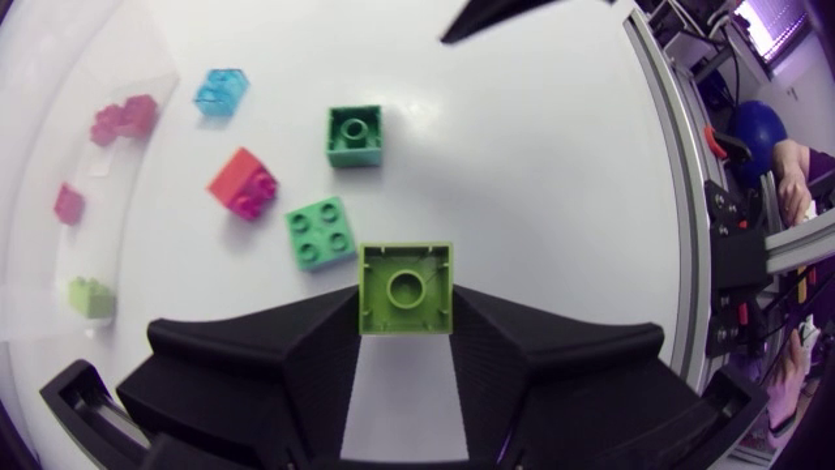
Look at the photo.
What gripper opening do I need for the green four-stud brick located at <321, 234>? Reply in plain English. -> The width of the green four-stud brick located at <321, 234> is 3.2 cm.
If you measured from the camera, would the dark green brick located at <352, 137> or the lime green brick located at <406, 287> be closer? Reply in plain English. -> Between the dark green brick located at <352, 137> and the lime green brick located at <406, 287>, the lens is nearest to the lime green brick.
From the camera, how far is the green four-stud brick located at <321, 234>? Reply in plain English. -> Seen from the camera, the green four-stud brick located at <321, 234> lies at a depth of 14.7 cm.
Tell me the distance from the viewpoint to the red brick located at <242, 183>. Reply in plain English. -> The distance between the camera and the red brick located at <242, 183> comes out to 13.8 cm.
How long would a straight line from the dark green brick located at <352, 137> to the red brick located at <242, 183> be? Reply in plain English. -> The actual distance between the dark green brick located at <352, 137> and the red brick located at <242, 183> is close to 6.6 cm.
